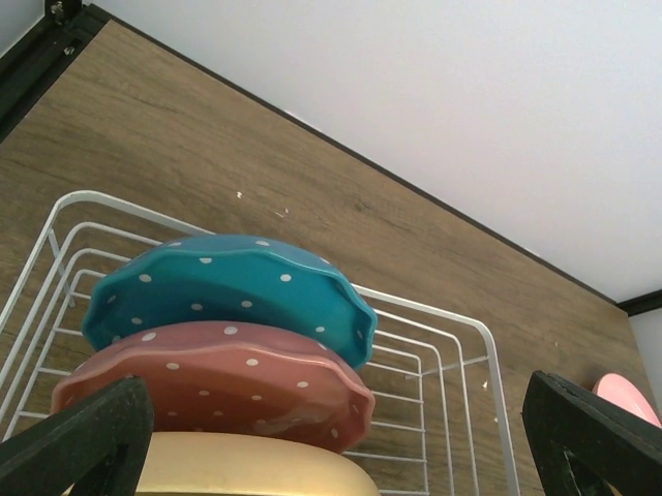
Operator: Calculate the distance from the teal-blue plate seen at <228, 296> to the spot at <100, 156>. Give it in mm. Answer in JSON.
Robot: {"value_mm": 251}
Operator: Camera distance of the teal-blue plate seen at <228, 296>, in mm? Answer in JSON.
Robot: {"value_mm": 263}
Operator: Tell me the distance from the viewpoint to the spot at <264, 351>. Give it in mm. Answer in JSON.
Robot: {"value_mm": 204}
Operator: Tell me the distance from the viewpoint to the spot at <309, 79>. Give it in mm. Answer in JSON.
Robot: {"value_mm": 558}
